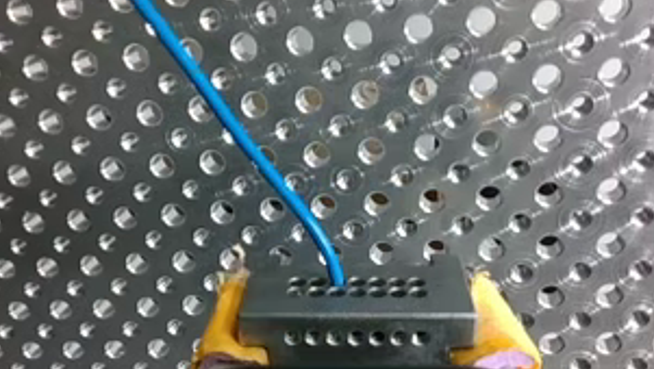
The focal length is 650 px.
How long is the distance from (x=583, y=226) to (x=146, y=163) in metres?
0.161

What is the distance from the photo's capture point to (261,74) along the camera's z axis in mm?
230

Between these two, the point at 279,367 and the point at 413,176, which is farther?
the point at 413,176

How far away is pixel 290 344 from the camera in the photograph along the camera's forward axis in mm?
113

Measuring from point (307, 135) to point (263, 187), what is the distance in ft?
0.088

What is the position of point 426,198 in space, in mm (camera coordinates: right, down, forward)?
(37, 5, 238)

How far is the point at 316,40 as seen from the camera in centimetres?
22.3

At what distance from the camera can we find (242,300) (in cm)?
11.7

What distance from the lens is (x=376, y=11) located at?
0.708ft

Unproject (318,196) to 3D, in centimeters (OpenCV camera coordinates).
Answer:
(-0.3, 0.4, 24.2)

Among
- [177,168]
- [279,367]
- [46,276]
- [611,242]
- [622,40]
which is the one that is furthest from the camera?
[46,276]

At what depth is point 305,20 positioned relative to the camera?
221 millimetres

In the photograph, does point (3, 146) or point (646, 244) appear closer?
point (646, 244)

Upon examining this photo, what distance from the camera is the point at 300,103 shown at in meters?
0.232

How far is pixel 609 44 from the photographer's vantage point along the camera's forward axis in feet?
0.675

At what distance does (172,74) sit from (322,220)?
75mm

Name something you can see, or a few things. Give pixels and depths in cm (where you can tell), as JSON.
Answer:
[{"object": "blue cable", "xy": [242, 135]}, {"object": "perforated table", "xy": [587, 148], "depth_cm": 21.8}, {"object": "grey connector", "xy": [357, 313], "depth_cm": 11.1}]
